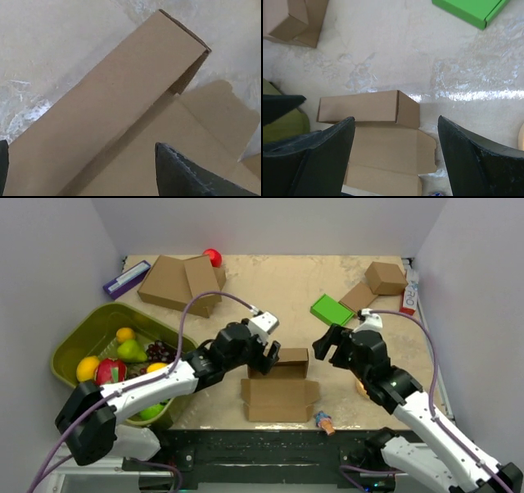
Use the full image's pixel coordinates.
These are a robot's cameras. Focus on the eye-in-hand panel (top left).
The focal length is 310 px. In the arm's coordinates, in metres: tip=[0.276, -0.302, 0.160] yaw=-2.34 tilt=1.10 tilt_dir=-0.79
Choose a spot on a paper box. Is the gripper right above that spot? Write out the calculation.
Paper box: pixel (100, 119)
Going straight down, the gripper lands at: (80, 156)
Error right in the image ≈ 0.012 m
Error up in the image ≈ 0.025 m
Image right, in the arm's axes = (cos(yaw), sin(yaw)) = (cos(-2.34), sin(-2.34)) = (-0.696, -0.718)
Image up, in the arm's axes = (-sin(yaw), cos(yaw)) = (0.718, -0.696)
Move = error right * image right + error up * image up = 0.012 * (-0.696, -0.718) + 0.025 * (0.718, -0.696) = (0.010, -0.026) m
Goal = tip + move = (0.276, -0.302) + (0.010, -0.026) = (0.286, -0.328) m
Length of the move = sqrt(0.010^2 + (-0.026)^2) = 0.028 m
Lined up (within 0.02 m)? 0.028 >= 0.02, so no
